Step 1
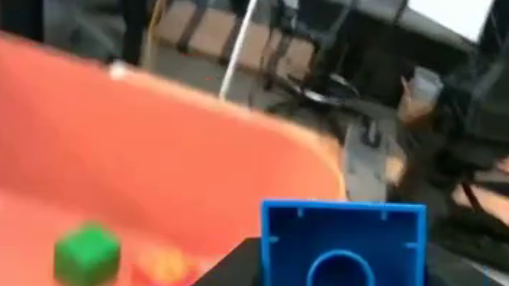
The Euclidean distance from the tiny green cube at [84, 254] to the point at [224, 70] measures 254 cm.
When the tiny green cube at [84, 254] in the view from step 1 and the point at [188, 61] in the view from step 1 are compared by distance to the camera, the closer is the tiny green cube at [84, 254] in the view from step 1.
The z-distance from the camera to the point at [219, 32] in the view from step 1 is 306 cm.
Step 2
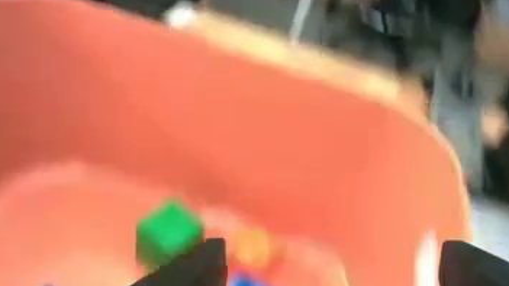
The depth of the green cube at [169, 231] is 27 cm.
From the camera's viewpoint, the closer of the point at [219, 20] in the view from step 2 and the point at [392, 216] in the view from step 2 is the point at [392, 216] in the view from step 2.
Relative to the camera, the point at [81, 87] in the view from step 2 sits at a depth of 30 cm.
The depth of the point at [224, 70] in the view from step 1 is 278 cm.
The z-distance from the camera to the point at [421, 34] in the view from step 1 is 67 cm.
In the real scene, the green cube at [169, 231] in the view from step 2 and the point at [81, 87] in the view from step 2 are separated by 10 cm, point to point.
